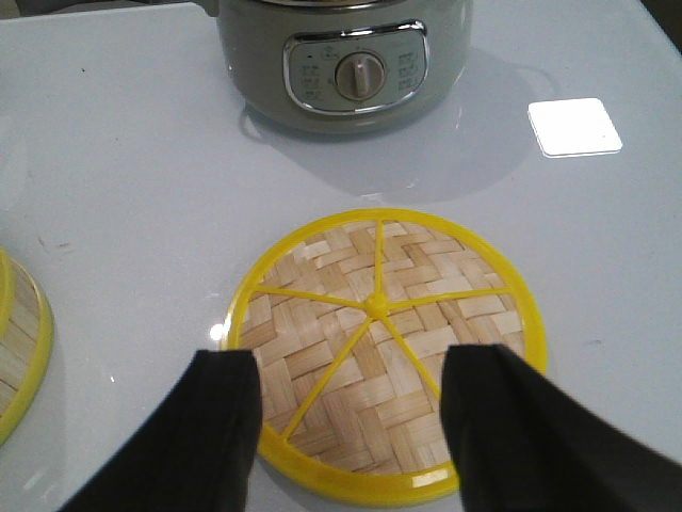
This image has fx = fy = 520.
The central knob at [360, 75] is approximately 41 mm in width.
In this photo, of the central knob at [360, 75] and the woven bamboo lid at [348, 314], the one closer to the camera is the woven bamboo lid.
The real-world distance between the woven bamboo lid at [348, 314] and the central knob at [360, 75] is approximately 198 mm.
